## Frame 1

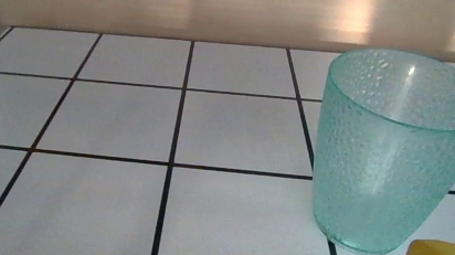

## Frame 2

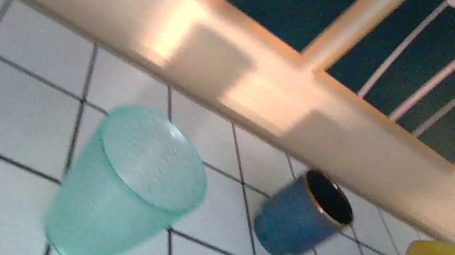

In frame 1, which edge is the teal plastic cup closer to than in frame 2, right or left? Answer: Right.
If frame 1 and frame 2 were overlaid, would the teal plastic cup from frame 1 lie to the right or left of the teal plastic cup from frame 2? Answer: Right.
